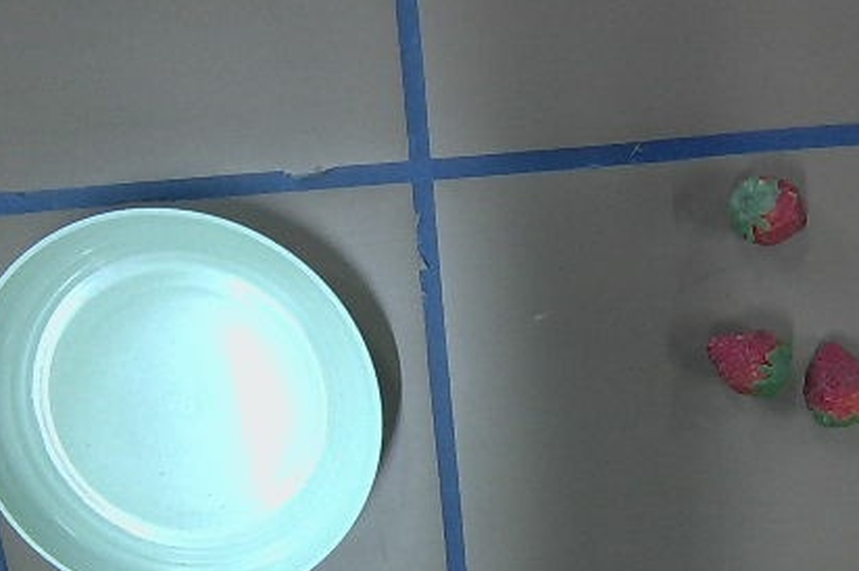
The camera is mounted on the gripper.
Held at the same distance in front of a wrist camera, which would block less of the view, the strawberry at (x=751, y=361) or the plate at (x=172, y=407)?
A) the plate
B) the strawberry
B

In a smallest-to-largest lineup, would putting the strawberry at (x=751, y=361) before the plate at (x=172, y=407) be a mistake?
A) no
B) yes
A

